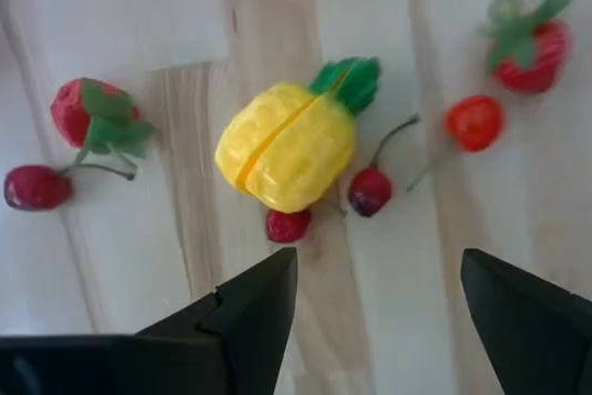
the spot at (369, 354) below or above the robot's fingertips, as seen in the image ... below
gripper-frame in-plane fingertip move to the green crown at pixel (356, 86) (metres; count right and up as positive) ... -0.007, 0.050
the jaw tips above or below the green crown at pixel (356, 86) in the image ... below
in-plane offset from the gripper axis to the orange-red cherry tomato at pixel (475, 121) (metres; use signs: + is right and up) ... 0.045, 0.035
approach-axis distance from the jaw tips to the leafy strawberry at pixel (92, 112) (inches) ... 2.0
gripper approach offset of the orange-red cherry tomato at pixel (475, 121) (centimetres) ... 6.2
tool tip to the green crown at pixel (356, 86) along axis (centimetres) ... 5.8
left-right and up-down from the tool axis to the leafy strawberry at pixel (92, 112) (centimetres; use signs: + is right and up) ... -11.5, 4.0
